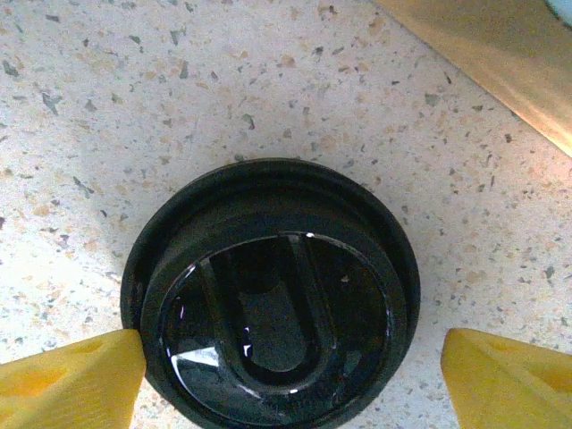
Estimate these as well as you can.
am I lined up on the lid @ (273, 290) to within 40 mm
yep
